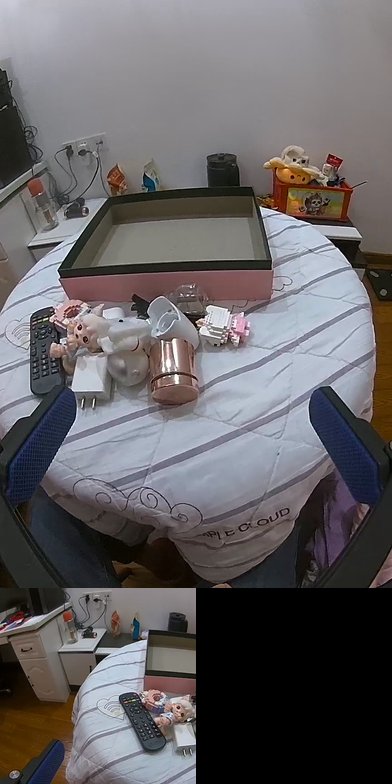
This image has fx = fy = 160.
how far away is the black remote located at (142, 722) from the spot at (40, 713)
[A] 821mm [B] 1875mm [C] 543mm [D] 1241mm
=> D
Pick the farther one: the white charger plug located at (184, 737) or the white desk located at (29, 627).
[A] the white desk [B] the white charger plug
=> A
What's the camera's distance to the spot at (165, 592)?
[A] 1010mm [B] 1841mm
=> A
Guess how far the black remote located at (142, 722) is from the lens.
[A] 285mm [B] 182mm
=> A
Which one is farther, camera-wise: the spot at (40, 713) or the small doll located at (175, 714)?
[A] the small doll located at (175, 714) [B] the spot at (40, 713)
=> B
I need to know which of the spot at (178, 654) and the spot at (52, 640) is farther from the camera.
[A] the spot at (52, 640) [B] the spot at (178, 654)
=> A
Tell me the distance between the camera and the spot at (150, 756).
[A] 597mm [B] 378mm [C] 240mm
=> C
